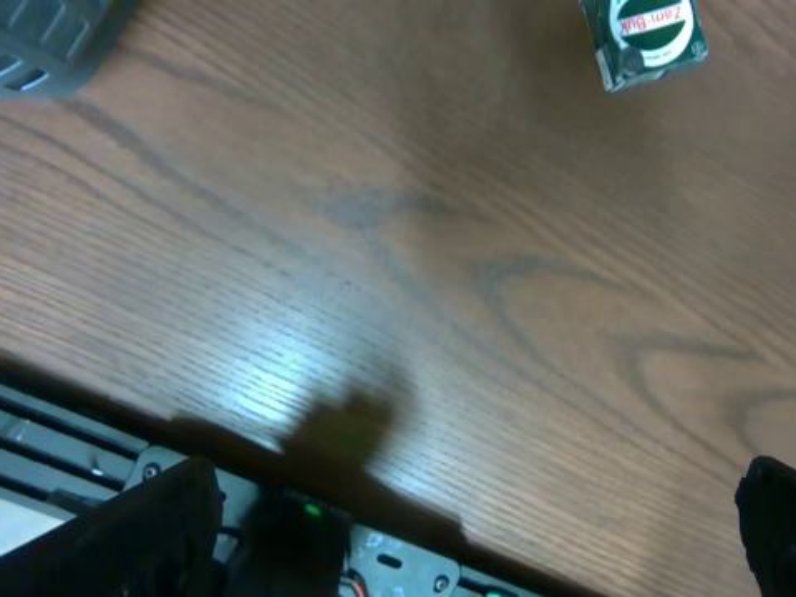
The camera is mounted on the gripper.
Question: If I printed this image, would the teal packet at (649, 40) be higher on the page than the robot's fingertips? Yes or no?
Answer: Yes.

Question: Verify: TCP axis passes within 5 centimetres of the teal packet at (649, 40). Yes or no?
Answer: No.

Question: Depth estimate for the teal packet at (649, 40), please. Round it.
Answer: 32 centimetres.

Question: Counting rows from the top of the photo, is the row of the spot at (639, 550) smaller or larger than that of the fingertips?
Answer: Larger.

